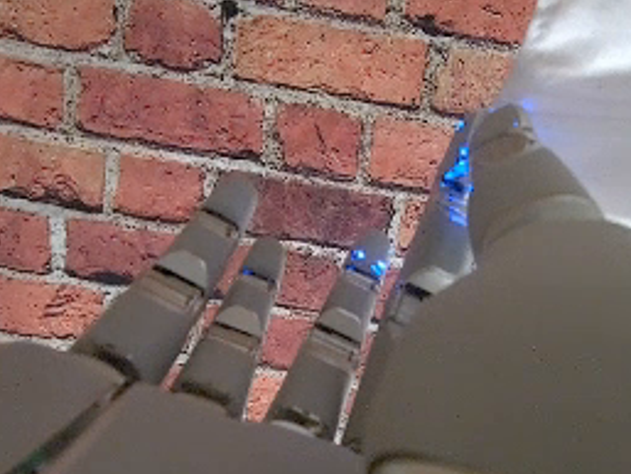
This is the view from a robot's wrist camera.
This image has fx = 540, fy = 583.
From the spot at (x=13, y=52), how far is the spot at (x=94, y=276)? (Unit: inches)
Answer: 8.4 in
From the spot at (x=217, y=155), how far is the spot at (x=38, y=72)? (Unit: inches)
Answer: 7.3 in
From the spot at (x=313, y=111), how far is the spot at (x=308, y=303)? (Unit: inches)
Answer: 7.3 in
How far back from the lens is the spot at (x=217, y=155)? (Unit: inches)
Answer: 22.4 in
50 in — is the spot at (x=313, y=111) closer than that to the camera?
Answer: Yes
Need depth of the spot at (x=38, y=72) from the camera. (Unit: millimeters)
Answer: 559 mm
